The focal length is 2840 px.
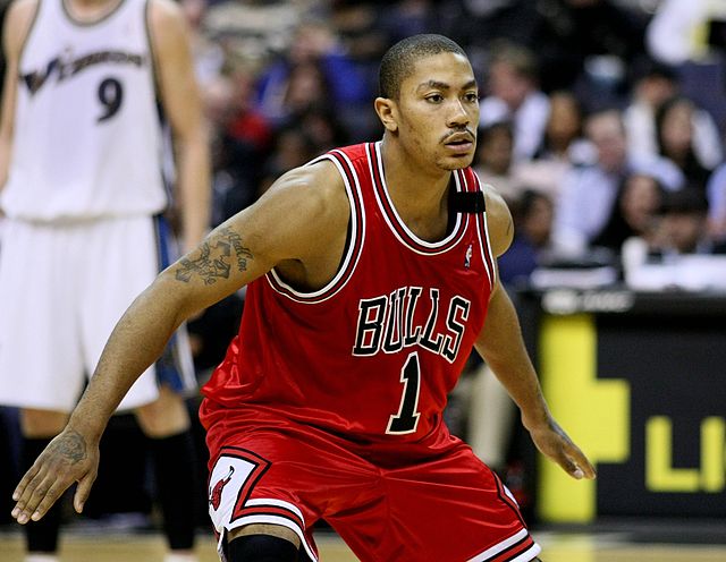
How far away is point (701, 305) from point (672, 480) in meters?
0.90

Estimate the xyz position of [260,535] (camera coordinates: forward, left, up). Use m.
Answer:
(6.70, 0.24, -0.60)

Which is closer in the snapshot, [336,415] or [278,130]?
[336,415]

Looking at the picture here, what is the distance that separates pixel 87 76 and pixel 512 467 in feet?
15.9

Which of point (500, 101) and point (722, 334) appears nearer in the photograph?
point (722, 334)

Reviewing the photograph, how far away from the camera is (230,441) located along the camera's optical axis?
24.1 feet

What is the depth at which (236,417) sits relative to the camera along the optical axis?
749 centimetres

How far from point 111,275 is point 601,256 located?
560 centimetres

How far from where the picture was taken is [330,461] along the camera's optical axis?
7.28 m

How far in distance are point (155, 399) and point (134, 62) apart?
4.00 feet

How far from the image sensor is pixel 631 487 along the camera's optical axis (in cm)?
1420

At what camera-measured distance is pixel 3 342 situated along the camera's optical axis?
10.1 metres

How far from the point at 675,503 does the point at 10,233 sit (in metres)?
4.97

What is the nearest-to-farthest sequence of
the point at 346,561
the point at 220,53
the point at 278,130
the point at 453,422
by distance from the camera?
the point at 346,561
the point at 453,422
the point at 278,130
the point at 220,53

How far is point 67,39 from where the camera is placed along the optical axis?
10180 millimetres

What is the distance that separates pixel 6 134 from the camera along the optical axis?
10.6 metres

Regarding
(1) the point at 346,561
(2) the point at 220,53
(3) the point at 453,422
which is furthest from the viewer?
(2) the point at 220,53

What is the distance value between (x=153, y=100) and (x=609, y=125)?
8.96 meters

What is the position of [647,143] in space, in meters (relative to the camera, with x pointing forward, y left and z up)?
(19.98, -2.00, 0.97)

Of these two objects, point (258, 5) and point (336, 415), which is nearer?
point (336, 415)

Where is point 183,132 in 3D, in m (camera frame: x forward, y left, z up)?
(10.34, 0.65, 0.54)

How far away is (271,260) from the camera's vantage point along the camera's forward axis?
22.7ft

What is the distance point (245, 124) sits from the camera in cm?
2219
